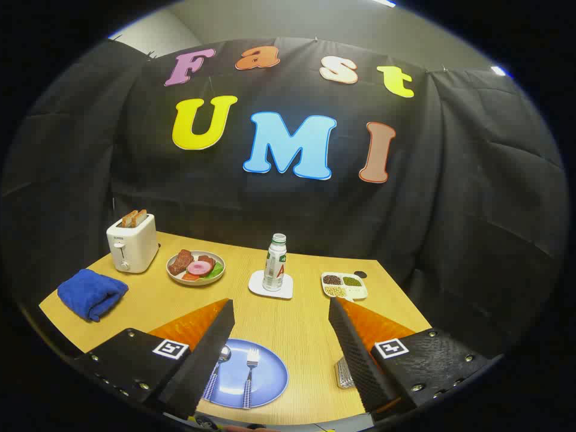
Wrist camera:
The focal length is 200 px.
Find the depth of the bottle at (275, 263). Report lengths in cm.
approx. 53.7 cm
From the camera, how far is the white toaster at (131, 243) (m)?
approx. 0.455 m
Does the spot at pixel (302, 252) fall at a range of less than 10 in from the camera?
no
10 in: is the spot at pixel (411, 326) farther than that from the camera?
yes
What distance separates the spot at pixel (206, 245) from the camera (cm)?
approx. 81.9 cm
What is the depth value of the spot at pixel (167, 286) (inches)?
approx. 18.9 in
